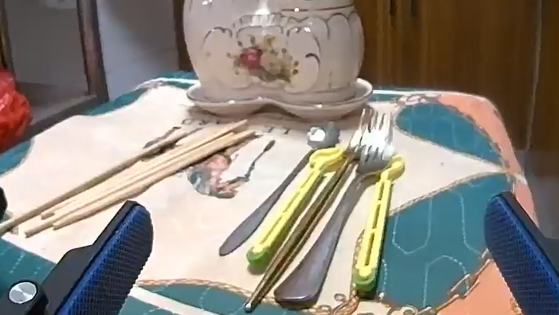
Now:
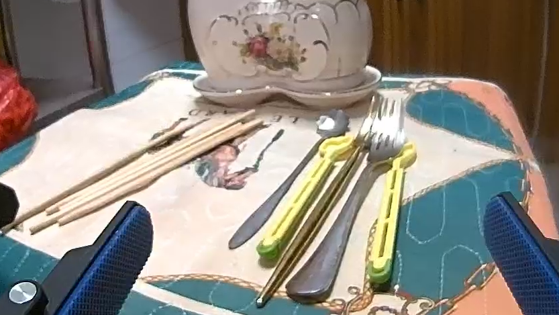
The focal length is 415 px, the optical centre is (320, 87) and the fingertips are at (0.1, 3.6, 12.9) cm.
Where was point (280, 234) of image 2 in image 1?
[269, 242]
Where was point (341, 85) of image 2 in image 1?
[332, 98]
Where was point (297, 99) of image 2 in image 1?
[289, 110]
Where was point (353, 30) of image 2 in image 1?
[345, 44]
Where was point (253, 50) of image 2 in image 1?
[247, 61]
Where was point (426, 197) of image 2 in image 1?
[412, 208]
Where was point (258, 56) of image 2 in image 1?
[251, 67]
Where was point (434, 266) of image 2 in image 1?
[418, 276]
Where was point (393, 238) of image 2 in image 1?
[379, 247]
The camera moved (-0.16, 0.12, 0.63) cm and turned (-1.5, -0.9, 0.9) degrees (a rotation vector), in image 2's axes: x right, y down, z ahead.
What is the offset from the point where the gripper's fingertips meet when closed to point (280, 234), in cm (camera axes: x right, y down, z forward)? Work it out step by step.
In image 1: (269, 242)
Lens distortion: small
With the camera's turn undone = (269, 242) rotated by (1.5, 0.9, -0.9) degrees = (278, 230)
Shift in y = 230 - 234 = -4 px, too small to triangulate
Depth by eye ~ 19.5 cm
Right of the camera ~ -1.9 cm
Down from the camera ~ 7.3 cm
From the fingertips = (right, down, depth) - fingertips = (-1.9, 7.3, 19.5) - (0.1, 3.6, 12.9) = (-2.0, 3.7, 6.6) cm
Between the fingers? no
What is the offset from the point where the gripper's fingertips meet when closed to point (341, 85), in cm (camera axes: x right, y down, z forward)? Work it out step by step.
In image 1: (332, 98)
Lens distortion: small
With the camera's turn undone = (332, 98) rotated by (1.5, 0.9, -0.9) degrees = (339, 87)
Shift in x = 339 - 341 = -2 px, too small to triangulate
Depth by eye ~ 36.8 cm
Right of the camera = (x - centre x) * depth / focal length = (341 - 320) * 36.8 / 415 = 1.9 cm
Down from the camera = (y - centre y) * depth / focal length = (85 - 87) * 36.8 / 415 = -0.2 cm
From the fingertips = (right, down, depth) - fingertips = (1.9, -0.2, 36.8) - (0.1, 3.6, 12.9) = (1.8, -3.8, 23.9) cm
Between the fingers? no
